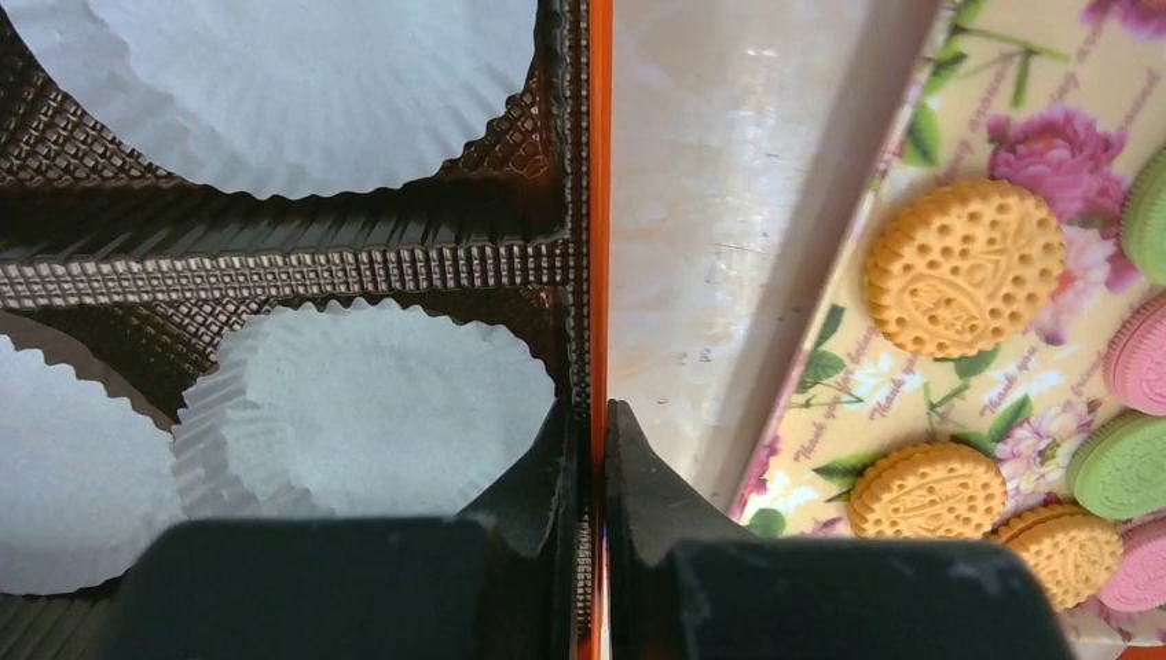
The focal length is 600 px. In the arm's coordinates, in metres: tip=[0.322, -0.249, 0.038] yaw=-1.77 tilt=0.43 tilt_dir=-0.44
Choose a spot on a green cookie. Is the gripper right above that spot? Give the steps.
Green cookie: pixel (1115, 477)
Spot straight below the gripper: (584, 362)
Error right in the picture ≈ 0.173 m
Error up in the picture ≈ -0.045 m
Picture right, in the arm's axes = (cos(yaw), sin(yaw)) = (cos(-1.77), sin(-1.77)) = (-0.198, -0.980)
Picture up, in the arm's axes = (-sin(yaw), cos(yaw)) = (0.980, -0.198)
Move = error right × picture right + error up × picture up = 0.173 × (-0.198, -0.980) + (-0.045) × (0.980, -0.198) = (-0.078, -0.161) m
New position = tip + move = (0.322, -0.249) + (-0.078, -0.161) = (0.244, -0.410) m
Distance to move = √((-0.078)² + (-0.161)²) = 0.179 m
Lined up (within 0.02 m)? 0.179 ≥ 0.02, so no
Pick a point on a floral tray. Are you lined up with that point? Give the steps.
Floral tray: pixel (1038, 90)
Spot straight below the gripper: (584, 362)
Error right in the picture ≈ 0.109 m
Error up in the picture ≈ 0.073 m
Picture right, in the arm's axes = (cos(yaw), sin(yaw)) = (cos(-1.77), sin(-1.77)) = (-0.198, -0.980)
Picture up, in the arm's axes = (-sin(yaw), cos(yaw)) = (0.980, -0.198)
Move = error right × picture right + error up × picture up = 0.109 × (-0.198, -0.980) + 0.073 × (0.980, -0.198) = (0.050, -0.121) m
New position = tip + move = (0.322, -0.249) + (0.050, -0.121) = (0.372, -0.370) m
Distance to move = √(0.050² + (-0.121)²) = 0.131 m
Lined up (within 0.02 m)? 0.131 ≥ 0.02, so no
